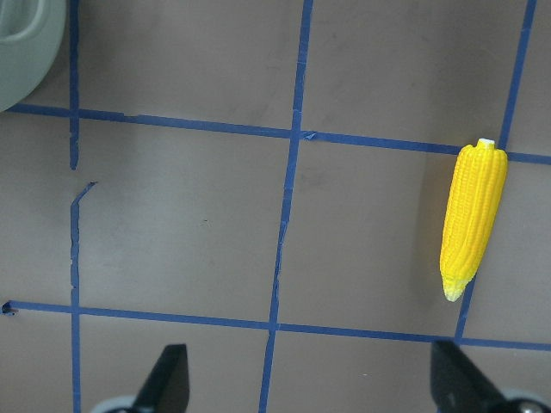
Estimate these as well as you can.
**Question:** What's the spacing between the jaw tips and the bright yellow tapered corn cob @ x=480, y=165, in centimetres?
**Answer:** around 33.9 centimetres

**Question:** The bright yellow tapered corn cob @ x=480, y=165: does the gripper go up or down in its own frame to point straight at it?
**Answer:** up

